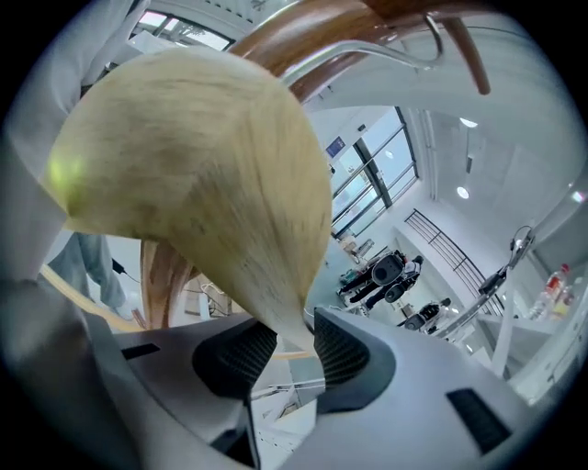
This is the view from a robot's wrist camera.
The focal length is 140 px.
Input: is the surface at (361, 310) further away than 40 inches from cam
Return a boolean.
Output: true
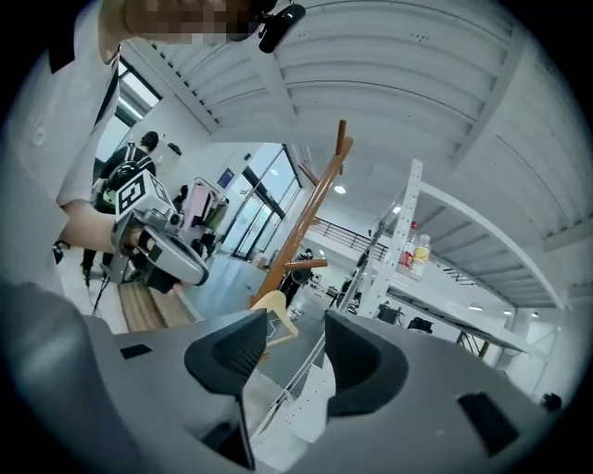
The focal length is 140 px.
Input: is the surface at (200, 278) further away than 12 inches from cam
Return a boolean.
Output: false
